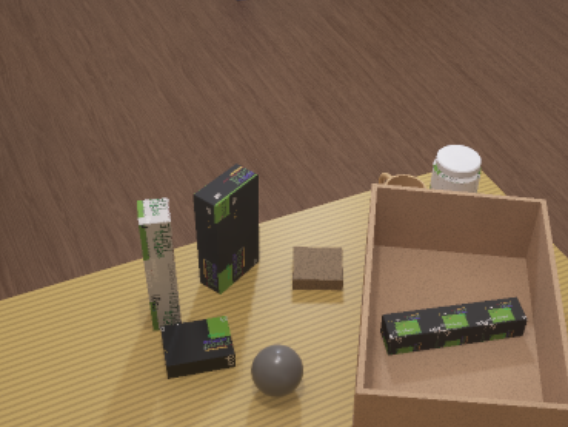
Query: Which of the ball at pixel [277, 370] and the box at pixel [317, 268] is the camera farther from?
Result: My answer is the box.
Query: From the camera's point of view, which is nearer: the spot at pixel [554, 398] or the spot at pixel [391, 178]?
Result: Should be the spot at pixel [554, 398].
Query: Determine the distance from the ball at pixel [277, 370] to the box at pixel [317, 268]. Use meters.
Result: My estimate is 0.23 m.
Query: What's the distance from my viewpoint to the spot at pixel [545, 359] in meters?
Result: It's roughly 1.11 m from the lens.
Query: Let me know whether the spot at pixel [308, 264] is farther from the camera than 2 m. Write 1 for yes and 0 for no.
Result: 0
